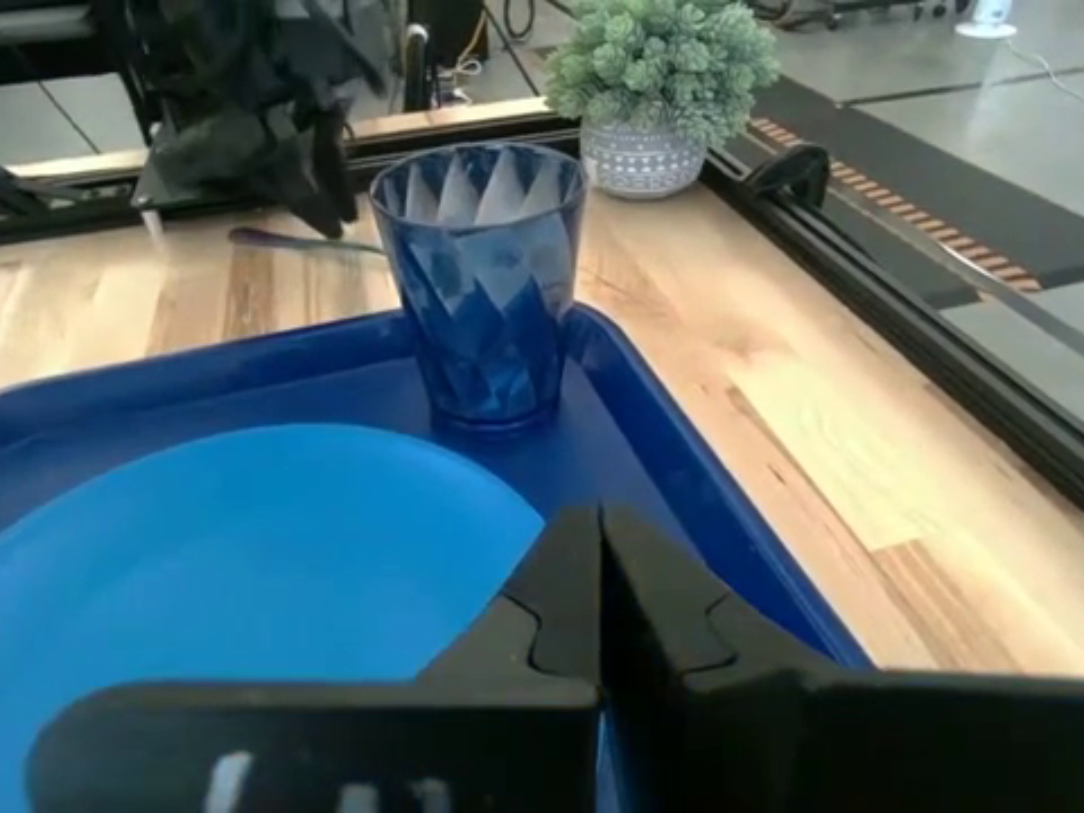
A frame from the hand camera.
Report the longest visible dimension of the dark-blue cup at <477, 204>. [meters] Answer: approx. 0.127 meters
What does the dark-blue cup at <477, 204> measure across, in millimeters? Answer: approx. 72 millimeters
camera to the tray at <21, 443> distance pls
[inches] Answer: approx. 14.0 inches
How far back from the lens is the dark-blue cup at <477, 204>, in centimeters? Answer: approx. 33.5 centimeters
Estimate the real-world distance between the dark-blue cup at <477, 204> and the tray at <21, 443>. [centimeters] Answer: approx. 25.0 centimeters
